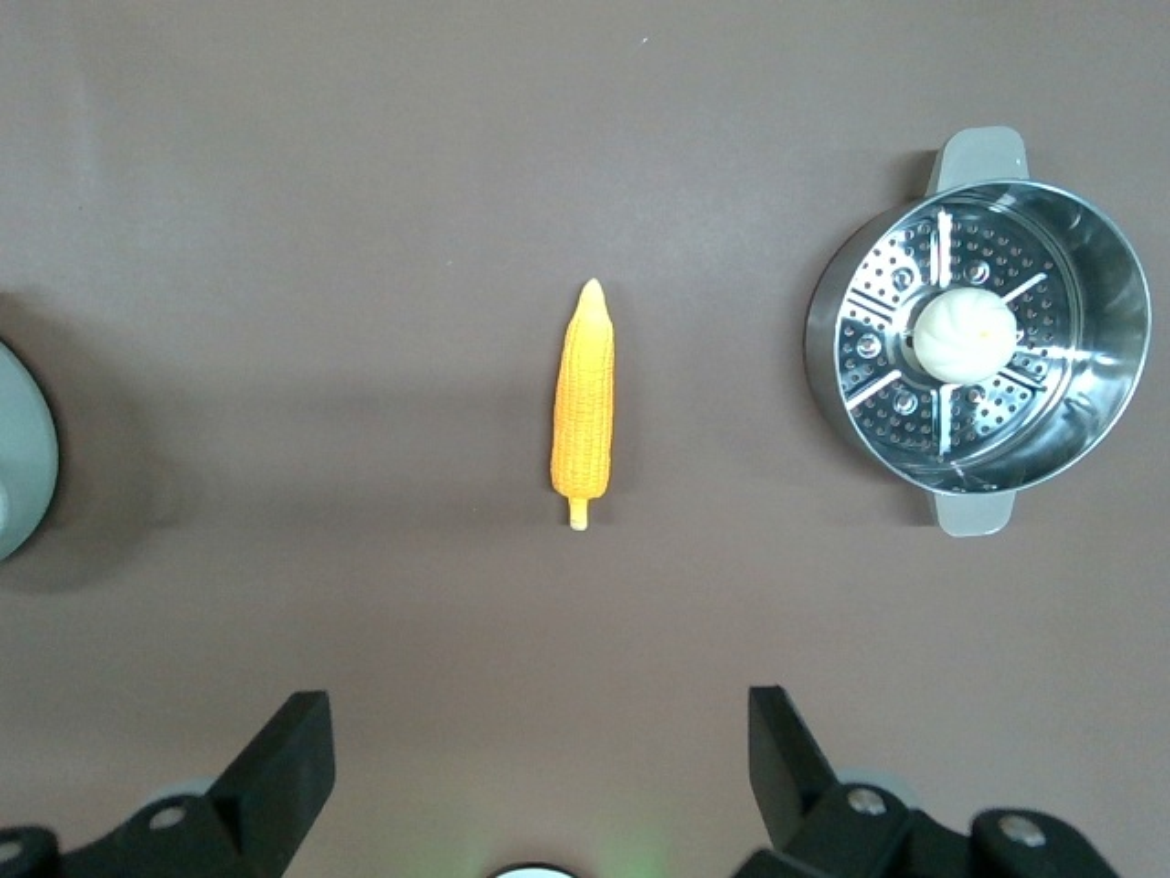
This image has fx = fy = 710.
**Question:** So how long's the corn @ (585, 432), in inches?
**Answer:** Probably 8.3 inches.

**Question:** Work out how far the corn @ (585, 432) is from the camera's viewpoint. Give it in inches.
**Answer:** 22.9 inches or so.

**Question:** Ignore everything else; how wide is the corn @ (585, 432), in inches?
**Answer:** About 2.0 inches, judging by the image.

